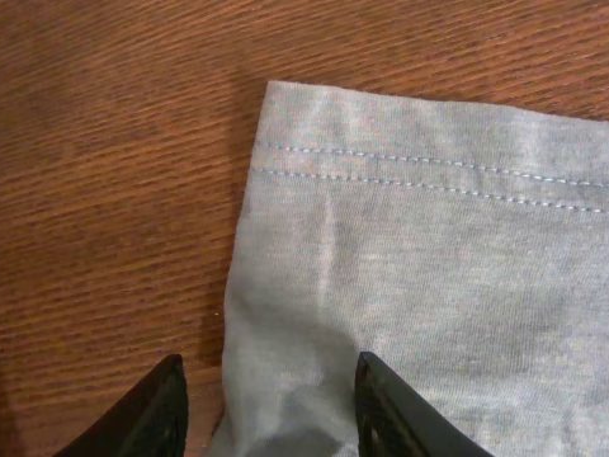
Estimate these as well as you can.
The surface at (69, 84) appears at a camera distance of 11.1 cm.
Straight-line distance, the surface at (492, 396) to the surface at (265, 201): 7.1 cm.
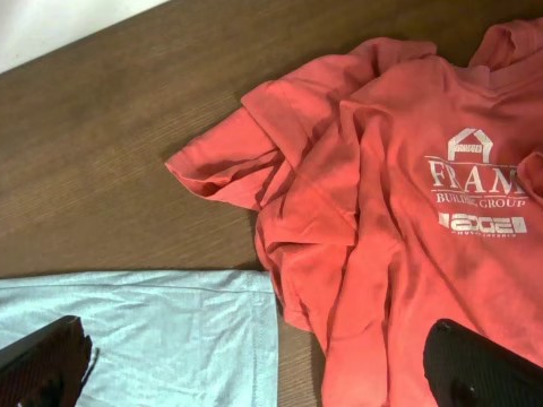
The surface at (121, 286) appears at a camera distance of 32.6 cm.
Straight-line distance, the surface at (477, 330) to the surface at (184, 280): 25.5 cm.
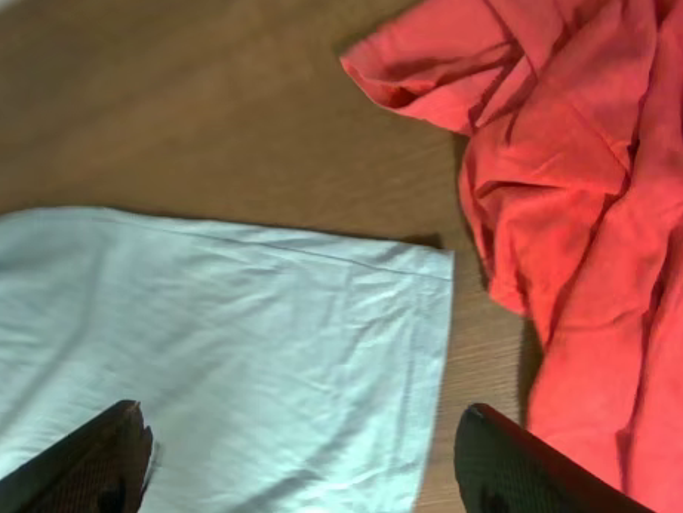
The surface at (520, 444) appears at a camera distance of 7.6 cm.
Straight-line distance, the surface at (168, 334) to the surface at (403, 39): 26.2 cm.
